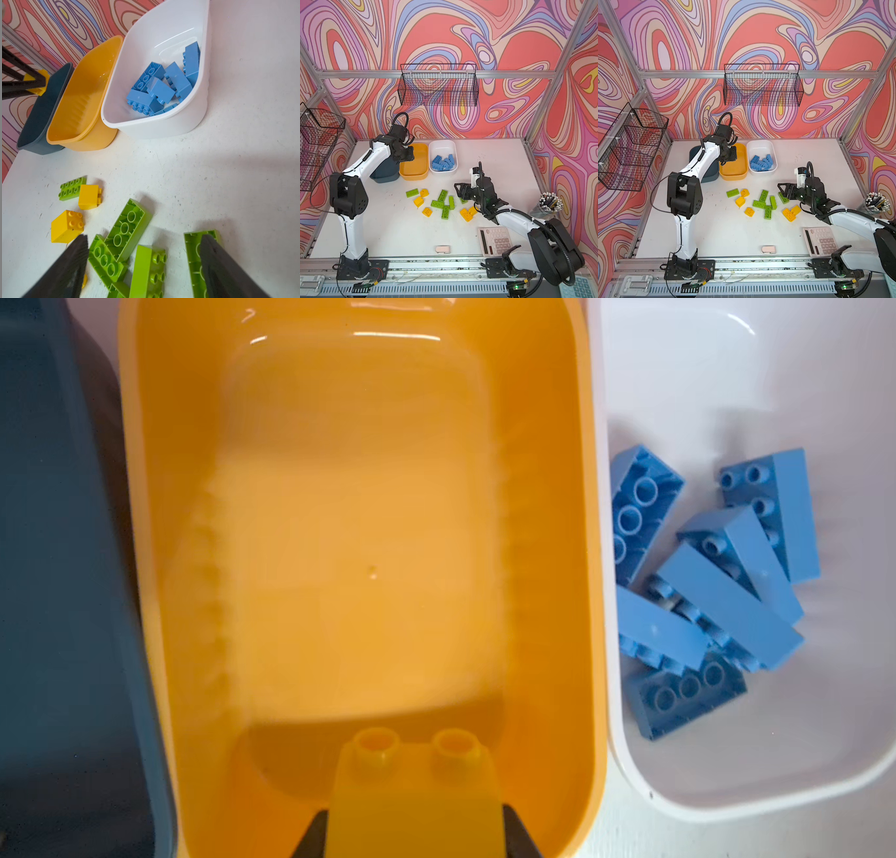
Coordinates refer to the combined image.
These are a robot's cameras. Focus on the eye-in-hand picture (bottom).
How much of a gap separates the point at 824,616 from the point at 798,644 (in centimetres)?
6.5

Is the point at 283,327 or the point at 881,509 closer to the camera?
the point at 283,327

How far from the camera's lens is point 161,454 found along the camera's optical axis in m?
0.145

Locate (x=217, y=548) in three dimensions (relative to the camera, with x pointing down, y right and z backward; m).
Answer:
(-0.012, -0.105, -0.190)

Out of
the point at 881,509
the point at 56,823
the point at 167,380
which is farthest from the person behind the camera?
the point at 881,509

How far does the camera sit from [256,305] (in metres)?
0.179

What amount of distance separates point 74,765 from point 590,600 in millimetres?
234

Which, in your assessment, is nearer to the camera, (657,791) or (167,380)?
(167,380)

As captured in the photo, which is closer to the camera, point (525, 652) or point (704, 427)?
point (525, 652)

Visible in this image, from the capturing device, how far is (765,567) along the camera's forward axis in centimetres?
23.9

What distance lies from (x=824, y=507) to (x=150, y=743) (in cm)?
32.8

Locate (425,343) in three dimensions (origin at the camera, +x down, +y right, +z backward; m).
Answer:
(-0.107, -0.012, -0.216)

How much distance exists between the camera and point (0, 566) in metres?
0.171

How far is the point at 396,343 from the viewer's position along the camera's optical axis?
21.3 centimetres

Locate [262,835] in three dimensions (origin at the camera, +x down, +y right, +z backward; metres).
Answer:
(0.103, -0.080, -0.179)

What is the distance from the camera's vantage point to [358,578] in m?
0.213

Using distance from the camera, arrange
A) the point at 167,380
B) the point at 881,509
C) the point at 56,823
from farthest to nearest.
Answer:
the point at 881,509, the point at 56,823, the point at 167,380

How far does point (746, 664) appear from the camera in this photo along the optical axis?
0.219 m

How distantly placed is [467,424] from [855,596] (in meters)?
0.214

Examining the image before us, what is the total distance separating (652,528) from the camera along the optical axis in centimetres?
23.4

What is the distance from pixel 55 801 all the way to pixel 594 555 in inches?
9.94

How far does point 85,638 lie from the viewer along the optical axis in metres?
0.180

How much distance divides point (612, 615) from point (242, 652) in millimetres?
163
